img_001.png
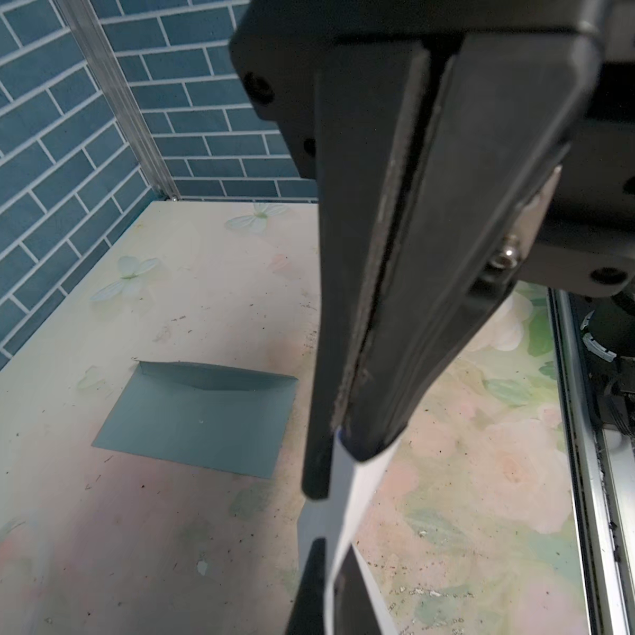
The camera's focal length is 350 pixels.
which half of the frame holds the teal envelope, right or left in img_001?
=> Left
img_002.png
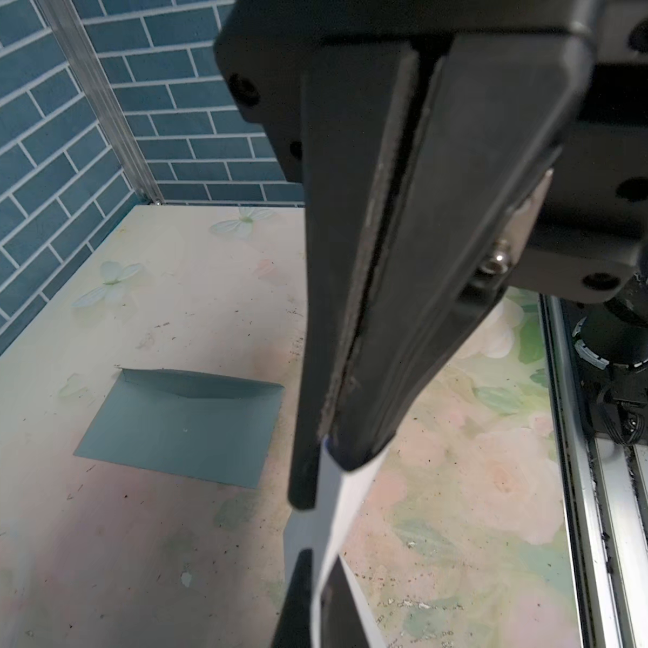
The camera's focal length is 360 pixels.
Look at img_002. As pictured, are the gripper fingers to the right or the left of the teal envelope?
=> Right
